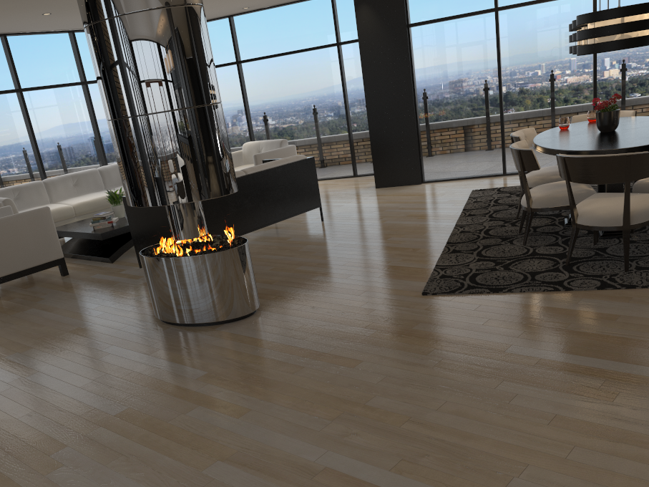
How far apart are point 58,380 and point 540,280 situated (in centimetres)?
327

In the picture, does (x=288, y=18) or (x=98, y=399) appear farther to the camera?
(x=288, y=18)

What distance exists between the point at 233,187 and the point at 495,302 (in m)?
1.92

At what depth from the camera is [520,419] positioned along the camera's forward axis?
2.72 metres

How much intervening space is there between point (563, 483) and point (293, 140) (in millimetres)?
8923

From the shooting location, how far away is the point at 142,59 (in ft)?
13.3

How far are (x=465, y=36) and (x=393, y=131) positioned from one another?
4.76 feet

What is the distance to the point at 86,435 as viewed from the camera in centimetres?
313

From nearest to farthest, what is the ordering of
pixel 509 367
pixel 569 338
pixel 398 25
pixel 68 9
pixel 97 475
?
pixel 97 475, pixel 509 367, pixel 569 338, pixel 68 9, pixel 398 25

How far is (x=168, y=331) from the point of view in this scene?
4.50 meters

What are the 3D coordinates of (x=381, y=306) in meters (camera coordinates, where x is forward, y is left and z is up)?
(4.37, -0.39, -0.44)

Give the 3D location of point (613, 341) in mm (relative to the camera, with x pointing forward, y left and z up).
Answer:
(3333, -1527, -521)

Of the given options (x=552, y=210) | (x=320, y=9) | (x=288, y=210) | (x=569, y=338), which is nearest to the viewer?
(x=569, y=338)

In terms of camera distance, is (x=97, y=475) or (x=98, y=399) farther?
(x=98, y=399)

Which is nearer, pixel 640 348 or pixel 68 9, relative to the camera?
pixel 640 348

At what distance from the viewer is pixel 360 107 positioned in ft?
33.4

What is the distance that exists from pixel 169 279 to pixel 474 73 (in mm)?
5527

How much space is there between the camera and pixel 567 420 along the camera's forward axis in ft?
8.73

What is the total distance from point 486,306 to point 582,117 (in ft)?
11.6

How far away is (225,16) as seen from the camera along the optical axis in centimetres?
1044

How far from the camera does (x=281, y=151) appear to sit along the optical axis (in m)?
9.03

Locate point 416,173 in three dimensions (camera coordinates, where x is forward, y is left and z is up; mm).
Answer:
(8861, -1259, 949)

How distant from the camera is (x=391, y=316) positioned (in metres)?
4.16
